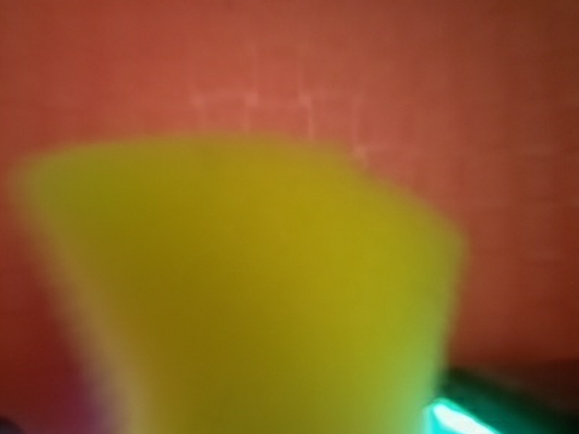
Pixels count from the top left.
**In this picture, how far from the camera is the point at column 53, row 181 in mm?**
81 millimetres

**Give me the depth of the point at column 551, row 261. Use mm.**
94 millimetres

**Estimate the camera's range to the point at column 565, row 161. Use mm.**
96 millimetres

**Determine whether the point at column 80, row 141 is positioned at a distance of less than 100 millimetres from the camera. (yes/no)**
yes

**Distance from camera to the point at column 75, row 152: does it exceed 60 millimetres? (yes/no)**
yes

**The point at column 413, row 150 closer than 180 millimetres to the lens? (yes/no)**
yes

